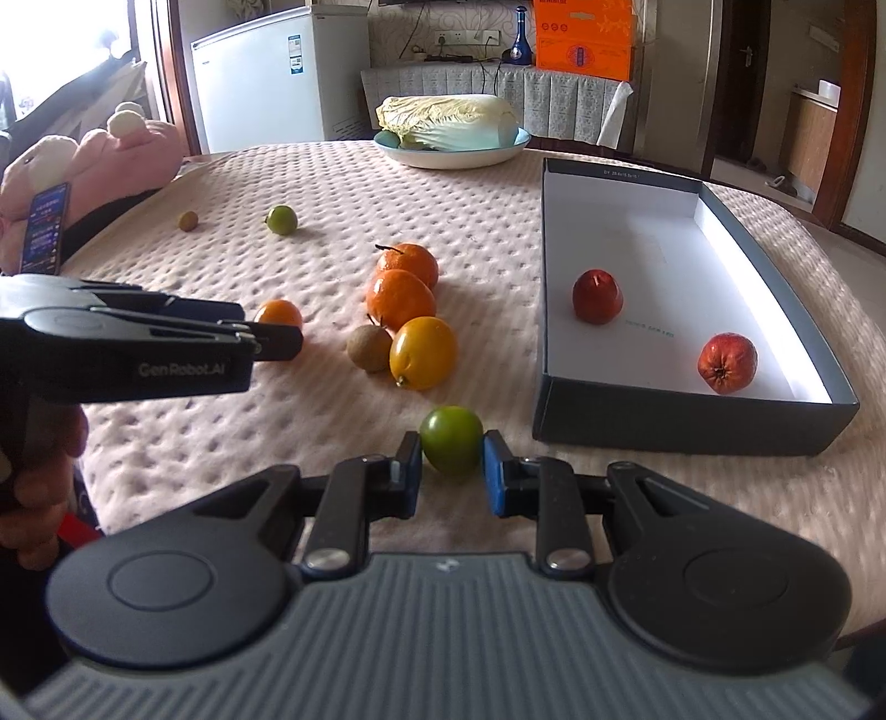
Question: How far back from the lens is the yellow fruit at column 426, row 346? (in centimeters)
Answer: About 19.1 cm from the camera.

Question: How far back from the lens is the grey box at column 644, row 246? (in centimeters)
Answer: About 31.1 cm from the camera.

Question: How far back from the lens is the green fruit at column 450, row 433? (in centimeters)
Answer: About 14.1 cm from the camera.

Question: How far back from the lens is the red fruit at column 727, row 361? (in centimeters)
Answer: About 17.3 cm from the camera.

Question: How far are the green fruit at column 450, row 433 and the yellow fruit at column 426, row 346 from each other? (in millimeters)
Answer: Somewhere around 59 mm.

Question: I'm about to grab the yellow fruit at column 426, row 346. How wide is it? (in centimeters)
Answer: That'd be about 3.1 cm.

